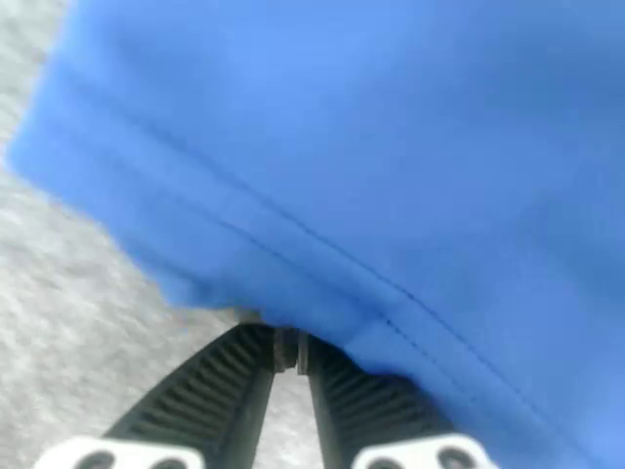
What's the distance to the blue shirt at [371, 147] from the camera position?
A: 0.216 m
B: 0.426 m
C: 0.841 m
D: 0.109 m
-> D
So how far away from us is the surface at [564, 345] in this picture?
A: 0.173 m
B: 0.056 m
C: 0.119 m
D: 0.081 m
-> C
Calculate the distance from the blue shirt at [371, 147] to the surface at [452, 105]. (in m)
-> 0.021 m
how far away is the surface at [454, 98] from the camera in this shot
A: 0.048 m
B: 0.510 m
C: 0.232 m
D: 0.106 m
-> D
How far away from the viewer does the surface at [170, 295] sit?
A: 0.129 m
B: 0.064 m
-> A
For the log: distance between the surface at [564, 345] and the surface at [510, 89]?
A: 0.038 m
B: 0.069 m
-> B
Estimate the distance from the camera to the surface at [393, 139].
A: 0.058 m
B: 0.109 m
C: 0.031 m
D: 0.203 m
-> B
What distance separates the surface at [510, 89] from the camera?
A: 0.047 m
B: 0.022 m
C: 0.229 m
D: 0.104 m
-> D
